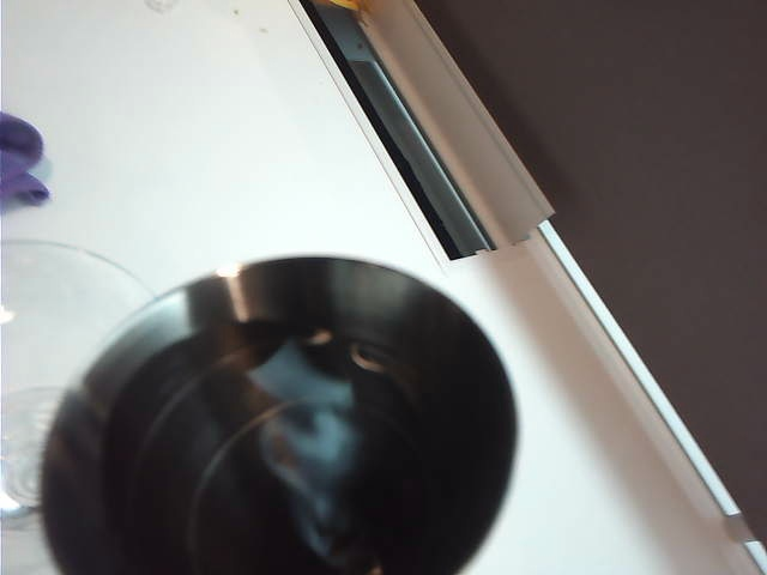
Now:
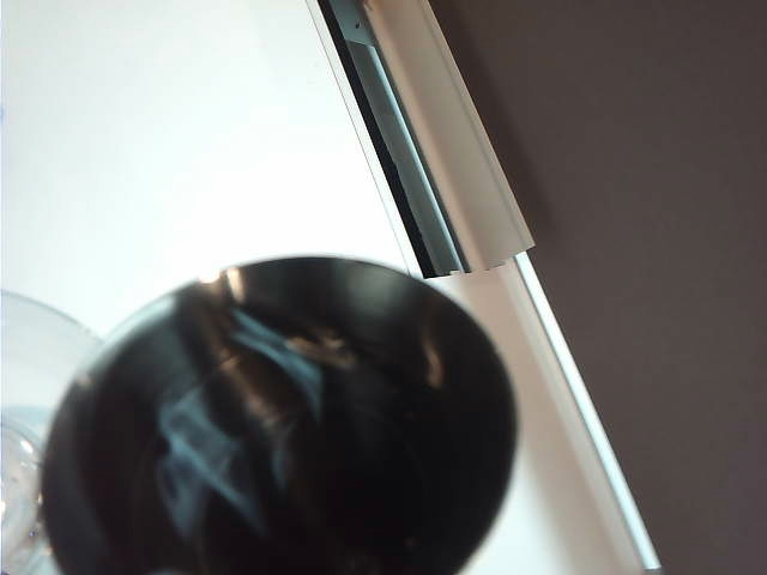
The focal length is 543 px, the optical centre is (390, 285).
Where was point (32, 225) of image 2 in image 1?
[88, 252]
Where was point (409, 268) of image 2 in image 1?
[434, 253]
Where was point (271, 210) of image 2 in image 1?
[295, 216]
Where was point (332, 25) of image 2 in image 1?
[332, 47]
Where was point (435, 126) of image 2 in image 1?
[443, 121]
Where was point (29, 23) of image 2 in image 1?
[64, 86]
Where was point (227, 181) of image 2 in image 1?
[252, 196]
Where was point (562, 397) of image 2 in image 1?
[611, 359]
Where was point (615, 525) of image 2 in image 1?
[687, 480]
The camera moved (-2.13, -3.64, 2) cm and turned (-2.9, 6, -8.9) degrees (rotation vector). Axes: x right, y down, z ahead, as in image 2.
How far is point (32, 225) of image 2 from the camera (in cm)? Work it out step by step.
Same point in image 1: (88, 252)
Lens distortion: small
Without the rotation = (88, 252) rotated by (2.9, -6, 8.9) degrees = (18, 167)
Shift in y = 167 - 225 = -58 px
Pixels from centre = 167 - 285 = -118 px
Depth = (focal length * move down - pixels from centre * move ahead) / shift = (543 * (-3.64) - (-118) * 2) / (-58) = (-1976.52 - (-236)) / (-58) = -1740.52 / (-58) = 30.0 cm
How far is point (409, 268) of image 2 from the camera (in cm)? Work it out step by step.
Same point in image 1: (434, 253)
Lens distortion: small
Without the rotation = (434, 253) rotated by (2.9, -6, 8.9) degrees = (384, 228)
Shift in y = 228 - 268 = -40 px
Pixels from centre = 228 - 285 = -57 px
Depth = (focal length * move down - pixels from centre * move ahead) / shift = (543 * (-3.64) - (-57) * 2) / (-40) = (-1976.52 - (-114)) / (-40) = -1862.52 / (-40) = 46.6 cm
